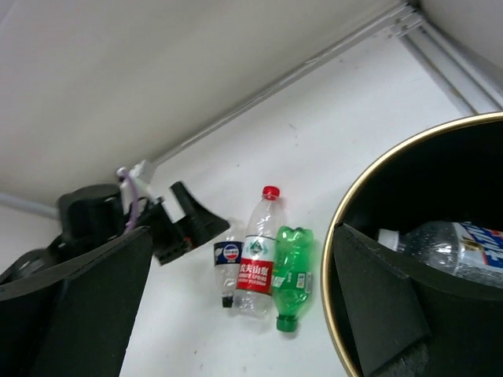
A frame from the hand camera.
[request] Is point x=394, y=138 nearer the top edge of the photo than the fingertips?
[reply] yes
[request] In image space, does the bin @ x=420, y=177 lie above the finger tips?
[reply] yes
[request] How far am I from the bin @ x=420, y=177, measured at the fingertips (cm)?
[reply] 18.6
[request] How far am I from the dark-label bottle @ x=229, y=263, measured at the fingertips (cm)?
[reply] 40.4
